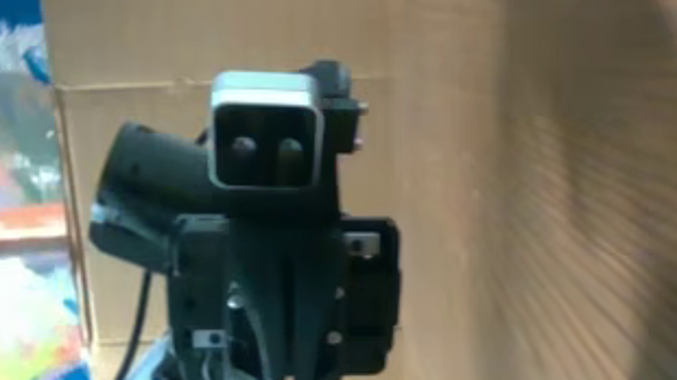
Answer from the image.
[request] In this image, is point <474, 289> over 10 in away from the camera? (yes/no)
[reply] yes
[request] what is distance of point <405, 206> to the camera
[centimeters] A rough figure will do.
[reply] Close to 93 cm.
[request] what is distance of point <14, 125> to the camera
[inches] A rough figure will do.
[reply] Estimated at 41 in.
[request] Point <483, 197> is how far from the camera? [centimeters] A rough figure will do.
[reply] 49 cm or so.
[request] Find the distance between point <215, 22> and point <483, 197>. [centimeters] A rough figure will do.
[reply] It comes to 64 cm.
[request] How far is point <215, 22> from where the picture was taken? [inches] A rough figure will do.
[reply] Roughly 40 in from the viewpoint.
